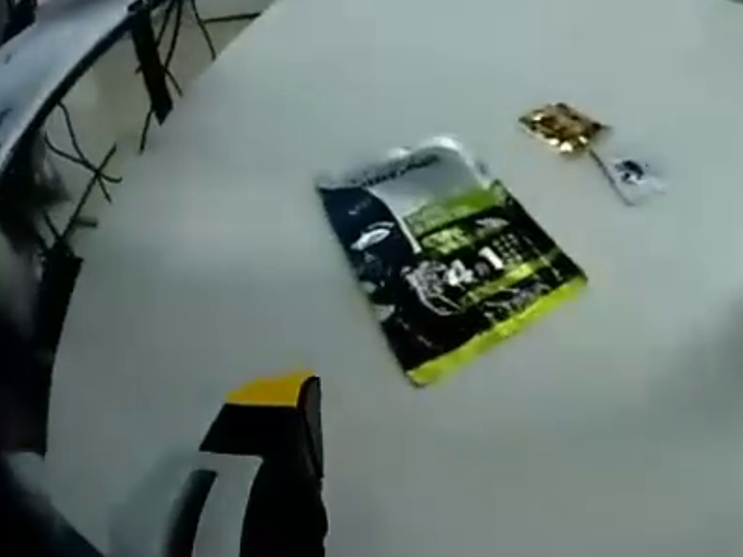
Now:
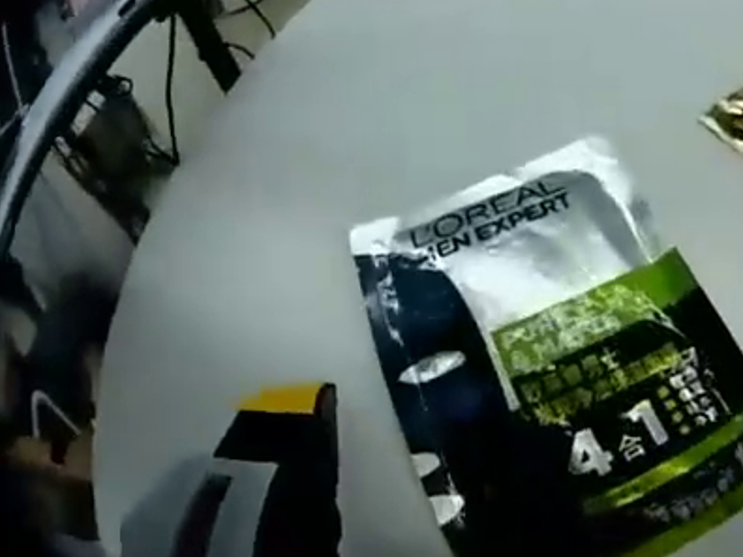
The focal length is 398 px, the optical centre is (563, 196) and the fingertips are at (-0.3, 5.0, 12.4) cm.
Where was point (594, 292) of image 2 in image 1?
[456, 198]
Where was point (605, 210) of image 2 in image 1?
[460, 165]
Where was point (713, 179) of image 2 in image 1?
[520, 153]
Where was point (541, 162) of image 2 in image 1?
[421, 142]
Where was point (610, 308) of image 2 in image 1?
[465, 205]
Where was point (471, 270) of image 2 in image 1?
[387, 191]
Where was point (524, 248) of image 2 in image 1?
[415, 180]
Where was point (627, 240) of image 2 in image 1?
[473, 178]
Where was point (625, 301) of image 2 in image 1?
[473, 203]
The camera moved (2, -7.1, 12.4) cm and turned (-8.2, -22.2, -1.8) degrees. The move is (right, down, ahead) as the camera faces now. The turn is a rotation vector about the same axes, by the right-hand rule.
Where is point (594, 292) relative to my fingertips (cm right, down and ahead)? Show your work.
Match in image 1: (456, 198)
Lens distortion: small
Without the rotation = (456, 198) rotated by (8.2, 22.2, 1.8) degrees = (614, 140)
Shift in y = 140 - 292 = -152 px
Pixels from centre = 140 - 196 = -56 px
Depth = (focal length * move down - pixels from centre * move ahead) / shift = (398 * (-7.1) - (-56) * 12.4) / (-152) = (-2825.8 - (-694.4)) / (-152) = -2131.4 / (-152) = 14.0 cm
Right of the camera = (x - centre x) * depth / focal length = (594 - 563) * 14.0 / 398 = 1.1 cm
Down from the camera = (y - centre y) * depth / focal length = (292 - 196) * 14.0 / 398 = 3.4 cm
From the fingertips = (right, down, depth) - fingertips = (1.1, 3.4, 14.0) - (-0.3, 5.0, 12.4) = (1.4, -1.6, 1.6) cm
Would closing now pinch that exact spot? no
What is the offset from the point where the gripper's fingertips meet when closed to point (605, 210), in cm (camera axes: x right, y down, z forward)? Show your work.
Match in image 1: (460, 165)
Lens distortion: small
Without the rotation = (460, 165) rotated by (8.2, 22.2, 1.8) degrees = (618, 107)
Shift in y = 107 - 210 = -103 px
Pixels from centre = 107 - 196 = -89 px
Depth = (focal length * move down - pixels from centre * move ahead) / shift = (398 * (-7.1) - (-89) * 12.4) / (-103) = (-2825.8 - (-1103.6)) / (-103) = -1722.2 / (-103) = 16.7 cm
Right of the camera = (x - centre x) * depth / focal length = (605 - 563) * 16.7 / 398 = 1.8 cm
Down from the camera = (y - centre y) * depth / focal length = (210 - 196) * 16.7 / 398 = 0.6 cm
From the fingertips = (right, down, depth) - fingertips = (1.8, 0.6, 16.7) - (-0.3, 5.0, 12.4) = (2.1, -4.4, 4.3) cm
Would closing now pinch that exact spot? no
